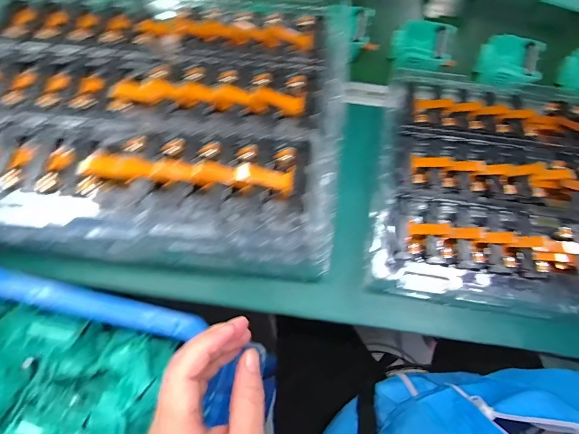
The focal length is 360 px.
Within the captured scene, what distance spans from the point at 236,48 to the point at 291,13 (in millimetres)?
80

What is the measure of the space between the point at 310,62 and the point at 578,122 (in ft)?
1.113

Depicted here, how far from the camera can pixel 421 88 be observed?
1.458ft

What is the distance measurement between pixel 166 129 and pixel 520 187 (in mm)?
374

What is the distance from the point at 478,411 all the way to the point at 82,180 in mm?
372

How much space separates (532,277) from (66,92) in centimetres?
49.6

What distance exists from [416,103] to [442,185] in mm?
118

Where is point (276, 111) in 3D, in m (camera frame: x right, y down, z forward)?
(-0.010, -0.098, 0.337)

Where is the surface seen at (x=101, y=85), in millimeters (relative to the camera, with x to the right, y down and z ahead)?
(-177, -126, 368)

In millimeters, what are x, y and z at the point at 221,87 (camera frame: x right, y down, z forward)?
(-62, -121, 344)

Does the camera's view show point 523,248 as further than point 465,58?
No

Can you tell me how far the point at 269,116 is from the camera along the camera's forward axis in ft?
1.101

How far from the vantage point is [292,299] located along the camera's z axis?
1.380ft

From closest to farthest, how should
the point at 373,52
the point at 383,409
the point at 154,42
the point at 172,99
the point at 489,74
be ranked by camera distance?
1. the point at 172,99
2. the point at 154,42
3. the point at 383,409
4. the point at 489,74
5. the point at 373,52

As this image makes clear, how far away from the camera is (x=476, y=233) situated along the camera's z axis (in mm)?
351

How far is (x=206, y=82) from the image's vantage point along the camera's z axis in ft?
1.174

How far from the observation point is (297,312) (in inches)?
16.53

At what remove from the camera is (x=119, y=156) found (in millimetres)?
330

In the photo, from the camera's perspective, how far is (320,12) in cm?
38.6

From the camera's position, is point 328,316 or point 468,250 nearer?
point 468,250

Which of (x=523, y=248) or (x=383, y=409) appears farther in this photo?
(x=383, y=409)

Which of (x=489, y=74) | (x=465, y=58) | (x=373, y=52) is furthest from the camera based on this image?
(x=465, y=58)

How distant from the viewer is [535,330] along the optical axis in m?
0.381
